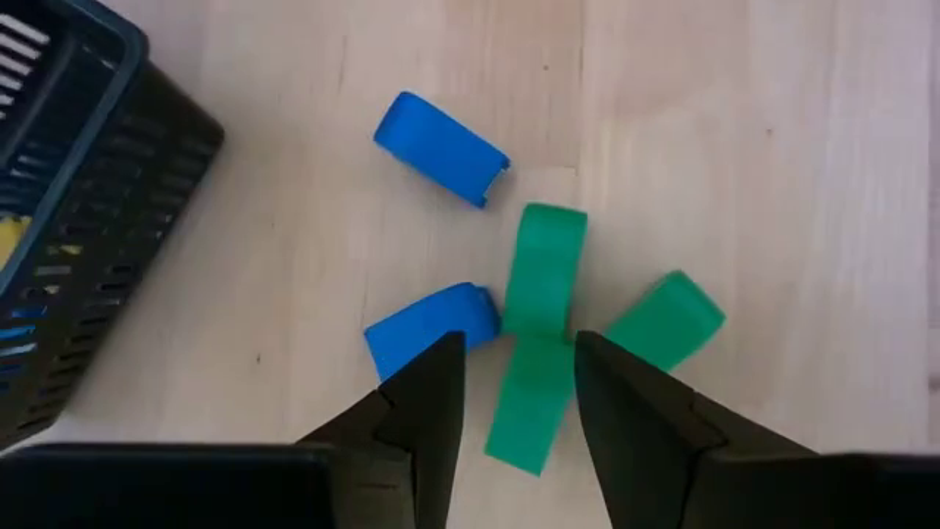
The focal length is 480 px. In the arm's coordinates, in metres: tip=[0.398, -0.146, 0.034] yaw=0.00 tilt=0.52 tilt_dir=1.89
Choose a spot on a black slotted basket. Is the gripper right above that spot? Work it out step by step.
Black slotted basket: at (109, 140)
Spot straight below the gripper: (524, 350)
Gap right in the picture ≈ -0.105 m
Gap up in the picture ≈ 0.055 m
Picture right, in the arm's axes = (cos(yaw), sin(yaw)) = (cos(0.00), sin(0.00)) = (1.000, 0.000)
Picture up, in the arm's axes = (-sin(yaw), cos(yaw)) = (0.000, 1.000)
Move = gap right * picture right + gap up * picture up = -0.105 * (1.000, 0.000) + 0.055 * (0.000, 1.000) = (-0.105, 0.055) m
New position = tip + move = (0.398, -0.146) + (-0.105, 0.055) = (0.293, -0.091) m
Length of the move = sqrt((-0.105)^2 + 0.055^2) = 0.119 m
Lined up (within 0.02 m)? 0.119 >= 0.02, so no
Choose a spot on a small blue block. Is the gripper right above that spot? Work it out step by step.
Small blue block: at (422, 134)
Spot straight below the gripper: (524, 350)
Gap right in the picture ≈ -0.028 m
Gap up in the picture ≈ 0.063 m
Picture right, in the arm's axes = (cos(yaw), sin(yaw)) = (cos(0.00), sin(0.00)) = (1.000, 0.000)
Picture up, in the arm's axes = (-sin(yaw), cos(yaw)) = (0.000, 1.000)
Move = gap right * picture right + gap up * picture up = -0.028 * (1.000, 0.000) + 0.063 * (0.000, 1.000) = (-0.028, 0.063) m
New position = tip + move = (0.398, -0.146) + (-0.028, 0.063) = (0.370, -0.083) m
Length of the move = sqrt((-0.028)^2 + 0.063^2) = 0.069 m
Lined up (within 0.02 m)? 0.069 >= 0.02, so no
